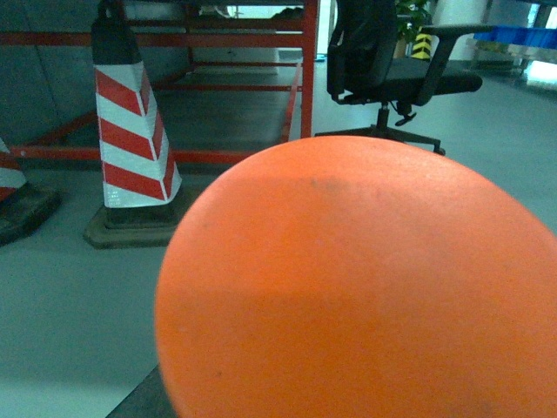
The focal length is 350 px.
More than 1.1 in between the camera and the orange dome at [365, 288]?
yes
How far does the camera sit from the spot at [251, 283]? Roughly is fine.
3 in
How long would a straight line from the orange dome at [365, 288] to the spot at [426, 207] be? Roughly is fine.
1 in
How far away from the viewer does the spot at [160, 140] sit? Roughly is fine.
44 in
Quick sanity check: the spot at [369, 73] more than 25 in out from the camera?
yes
please estimate depth for the spot at [386, 228]
Roughly is fine.
3 in
Tell me the distance from the camera to the spot at [338, 175]. Roughly is fine.
3 in
Estimate depth: the spot at [426, 207]. Roughly is fine.
3 in
